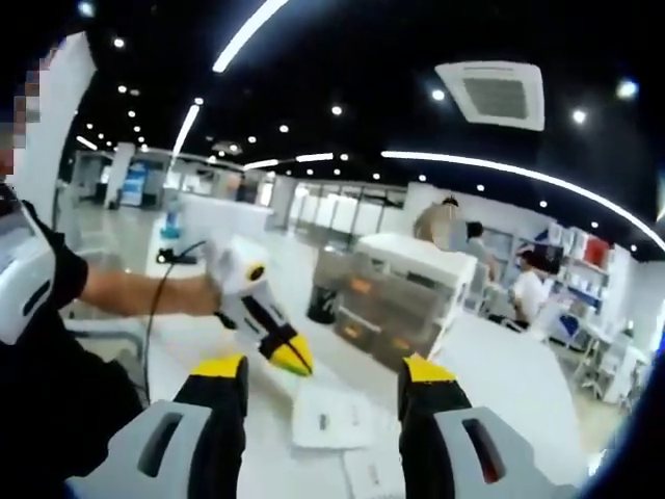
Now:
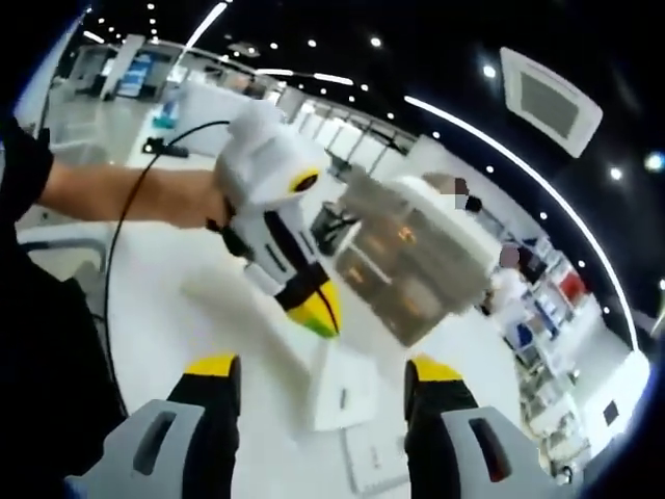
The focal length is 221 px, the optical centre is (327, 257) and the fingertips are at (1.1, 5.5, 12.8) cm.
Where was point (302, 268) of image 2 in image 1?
[273, 330]
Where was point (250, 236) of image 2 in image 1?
[232, 314]
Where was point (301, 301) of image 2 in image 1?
[272, 352]
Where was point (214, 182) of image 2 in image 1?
[207, 283]
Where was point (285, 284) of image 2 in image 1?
[260, 342]
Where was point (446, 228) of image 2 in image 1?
[410, 268]
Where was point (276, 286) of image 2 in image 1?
[256, 344]
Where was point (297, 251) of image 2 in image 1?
[269, 319]
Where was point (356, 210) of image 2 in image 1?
[334, 279]
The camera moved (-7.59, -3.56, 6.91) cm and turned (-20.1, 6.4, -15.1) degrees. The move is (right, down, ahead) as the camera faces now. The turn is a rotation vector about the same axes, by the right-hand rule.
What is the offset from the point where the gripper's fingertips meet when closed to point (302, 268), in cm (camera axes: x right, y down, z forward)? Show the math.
In image 1: (273, 330)
Lens distortion: small
Without the rotation = (273, 330) rotated by (20.1, -6.4, 15.1) degrees = (242, 232)
Shift in x = 242 - 302 = -60 px
Pixels from centre = 242 - 327 = -85 px
Depth = (focal length · move right - pixels from centre · move ahead) / shift = (221 · (-7.59) - (-85) · 6.91) / (-60) = (-1677.39 - (-587.35)) / (-60) = -1090.04 / (-60) = 18.2 cm
Right of the camera = (x - centre x) · depth / focal length = (302 - 327) · 18.2 / 221 = -2.1 cm
Down from the camera = (y - centre y) · depth / focal length = (268 - 257) · 18.2 / 221 = 0.9 cm
Offset = (right, down, depth) - fingertips = (-2.1, 0.9, 18.2) - (1.1, 5.5, 12.8) = (-3.2, -4.6, 5.4) cm
Would the fingertips close on that exact spot? no
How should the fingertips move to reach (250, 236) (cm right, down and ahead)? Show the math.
In image 1: (232, 314)
Lens distortion: too large to triangulate
Depth by eye ≈ 15.9 cm
Right of the camera ≈ -5.7 cm
Down from the camera ≈ -1.6 cm
Offset = (right, down, depth) - fingertips = (-5.7, -1.6, 15.9) - (1.1, 5.5, 12.8) = (-6.8, -7.1, 3.1) cm
Would the fingertips close on that exact spot? no
